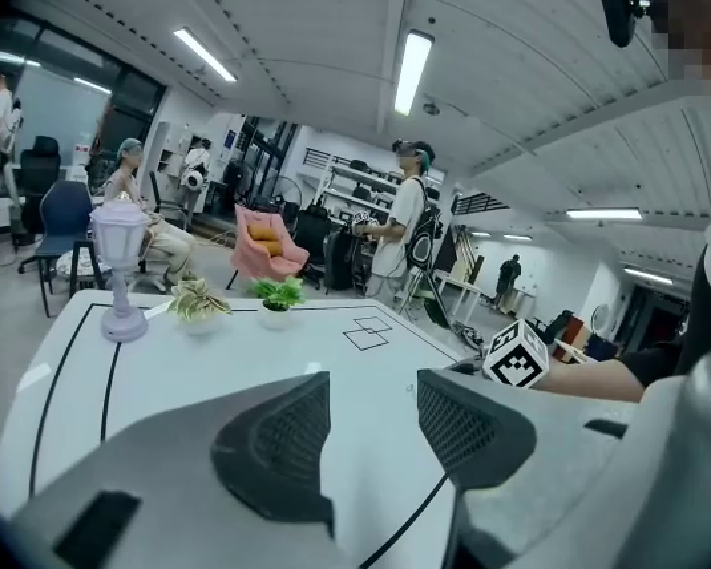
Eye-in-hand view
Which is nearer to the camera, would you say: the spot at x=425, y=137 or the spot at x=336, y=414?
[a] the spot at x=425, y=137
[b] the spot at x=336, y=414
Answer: [b]
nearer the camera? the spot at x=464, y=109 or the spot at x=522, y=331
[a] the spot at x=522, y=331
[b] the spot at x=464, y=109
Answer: [a]
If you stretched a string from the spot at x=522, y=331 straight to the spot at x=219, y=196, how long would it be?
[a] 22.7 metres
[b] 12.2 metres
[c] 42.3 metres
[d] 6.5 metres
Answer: [d]
